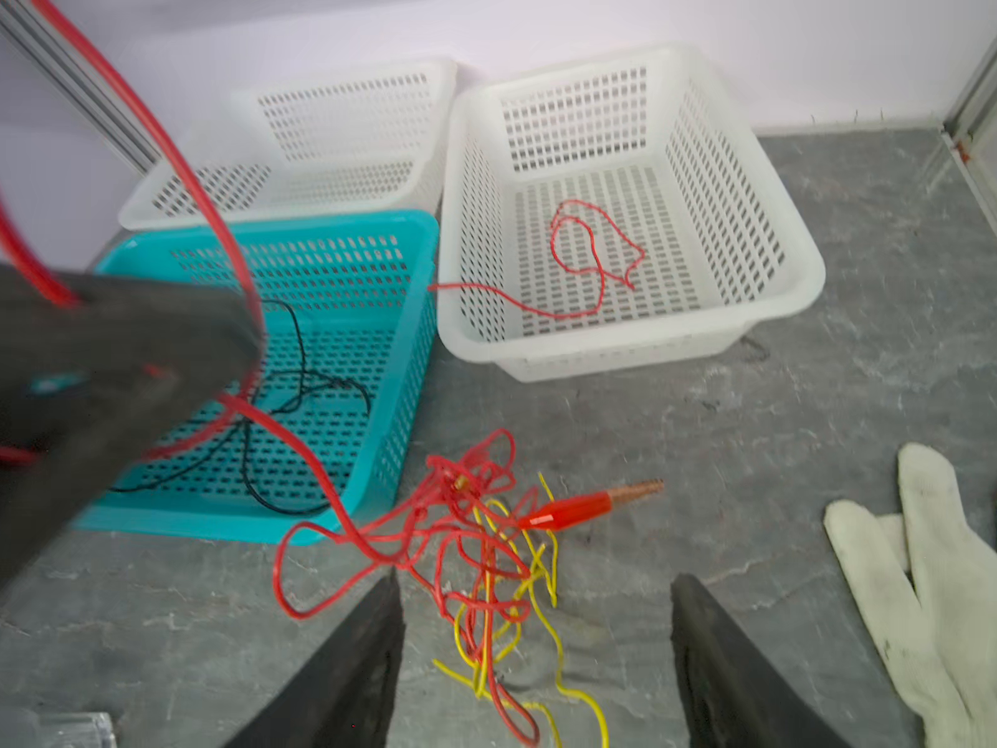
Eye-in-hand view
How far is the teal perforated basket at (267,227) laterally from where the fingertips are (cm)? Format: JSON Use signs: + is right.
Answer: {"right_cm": -24.9}
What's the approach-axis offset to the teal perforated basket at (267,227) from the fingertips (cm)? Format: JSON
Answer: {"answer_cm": 34.6}
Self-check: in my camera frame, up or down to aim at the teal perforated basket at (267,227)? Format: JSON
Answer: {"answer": "up"}
